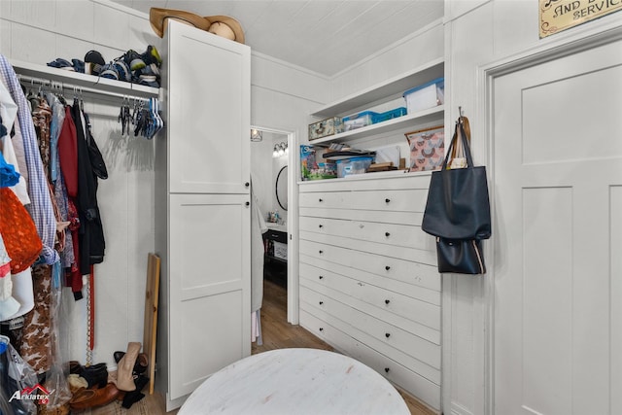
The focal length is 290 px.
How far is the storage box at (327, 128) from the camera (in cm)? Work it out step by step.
Opposite edges: (308, 132), (342, 123)
Physical span across the view ≈ 34.5 cm
Apparent span = sqrt((342 - 308)^2 + (132 - 123)^2) = 35 px
Depth = focal length * physical span / apparent span = 290 * 34.5 / 35 = 285.9 cm
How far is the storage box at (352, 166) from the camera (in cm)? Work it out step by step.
Opposite edges: (336, 169), (372, 162)
Physical span across the view ≈ 32.6 cm
Apparent span = sqrt((372 - 336)^2 + (169 - 162)^2) = 37 px
Depth = focal length * physical span / apparent span = 290 * 32.6 / 37 = 255.5 cm
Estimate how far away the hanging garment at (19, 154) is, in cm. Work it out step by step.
Opposite edges: (13, 123), (27, 192)
Physical span across the view ≈ 29.4 cm
Apparent span = sqrt((27 - 13)^2 + (192 - 123)^2) = 70 px
Depth = focal length * physical span / apparent span = 290 * 29.4 / 70 = 121.8 cm
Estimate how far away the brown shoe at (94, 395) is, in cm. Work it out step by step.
Opposite edges: (69, 402), (120, 391)
Physical span across the view ≈ 32.0 cm
Apparent span = sqrt((120 - 69)^2 + (402 - 391)^2) = 52 px
Depth = focal length * physical span / apparent span = 290 * 32.0 / 52 = 178.5 cm
